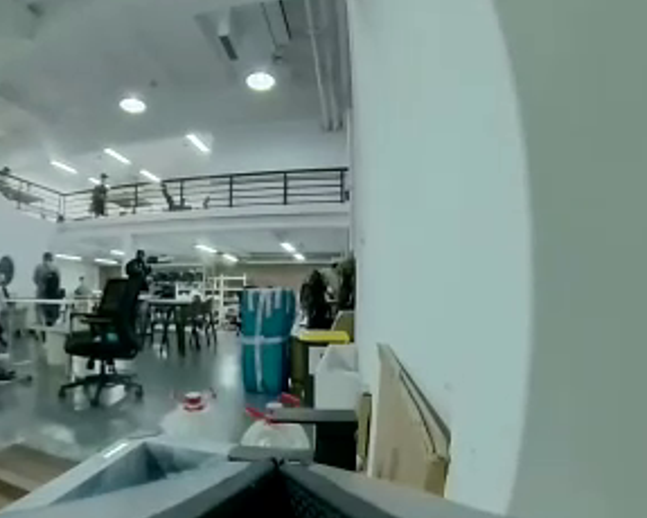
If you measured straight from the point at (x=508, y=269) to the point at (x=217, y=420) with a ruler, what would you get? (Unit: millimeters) I'd say 1324 millimeters.
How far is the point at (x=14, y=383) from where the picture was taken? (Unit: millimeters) Roughly 2214 millimeters from the viewpoint.
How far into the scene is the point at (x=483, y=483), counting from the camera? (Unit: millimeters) Around 158 millimeters.
